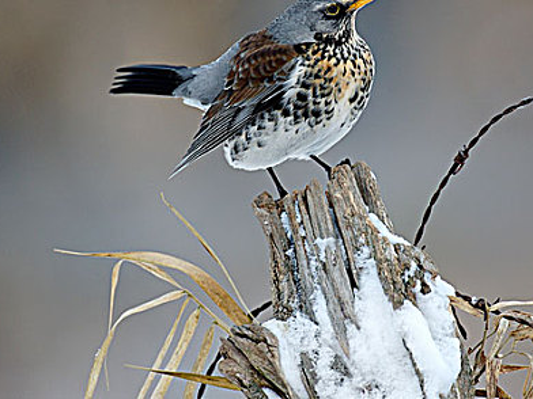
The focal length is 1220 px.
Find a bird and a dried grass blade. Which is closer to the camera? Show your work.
Bird: at (273, 86), depth ~ 98.4 cm
Dried grass blade: at (186, 270), depth ~ 84.9 cm
Comparison: 84.9 < 98.4
Closer: dried grass blade
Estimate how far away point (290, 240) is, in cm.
81.2
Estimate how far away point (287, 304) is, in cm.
78.8
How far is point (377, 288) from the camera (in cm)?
78.4
